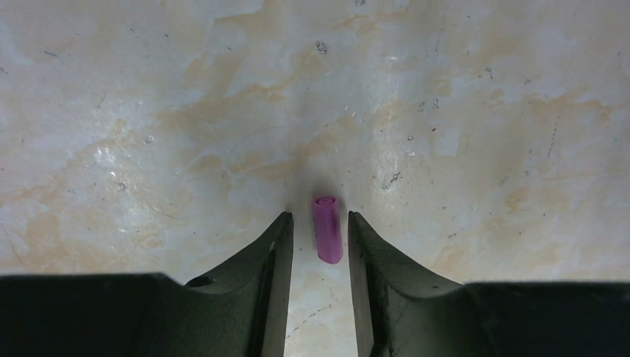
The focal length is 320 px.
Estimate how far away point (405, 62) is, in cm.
13.8
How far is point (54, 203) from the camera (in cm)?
13.3
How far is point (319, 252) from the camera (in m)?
0.159
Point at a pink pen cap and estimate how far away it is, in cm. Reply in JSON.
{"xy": [325, 204], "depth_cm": 14.7}
